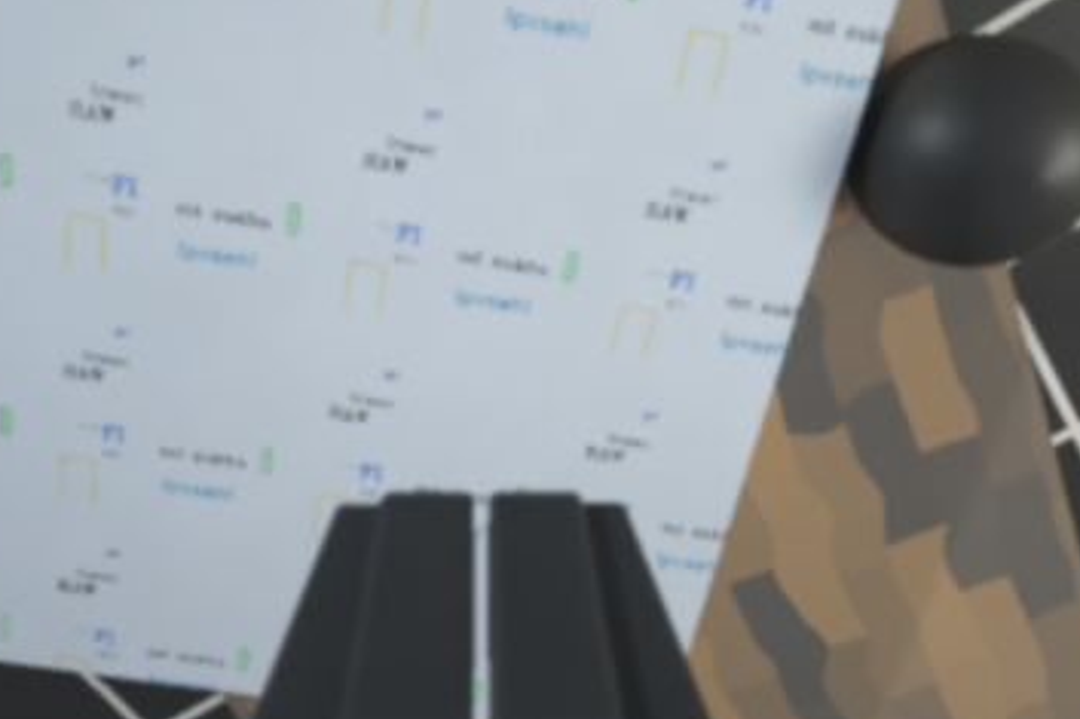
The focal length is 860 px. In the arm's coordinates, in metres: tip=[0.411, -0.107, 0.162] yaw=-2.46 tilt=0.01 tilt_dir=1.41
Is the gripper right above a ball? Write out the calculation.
Ball: pixel (977, 151)
Spot straight below the gripper: (485, 240)
Offset right in the picture ~ 0.080 m
Offset up in the picture ~ 0.019 m
Picture right, in the arm's axes = (cos(yaw), sin(yaw)) = (cos(-2.46), sin(-2.46)) = (-0.777, -0.630)
Picture up, in the arm's axes = (-sin(yaw), cos(yaw)) = (0.630, -0.777)
Move = offset right * picture right + offset up * picture up = 0.080 * (-0.777, -0.630) + 0.019 * (0.630, -0.777) = (-0.050, -0.065) m
Goal = tip + move = (0.411, -0.107) + (-0.050, -0.065) = (0.361, -0.172) m
Distance to move = sqrt((-0.050)**2 + (-0.065)**2) = 0.082 m
Lined up (within 0.02 m)? 0.082 >= 0.02, so no
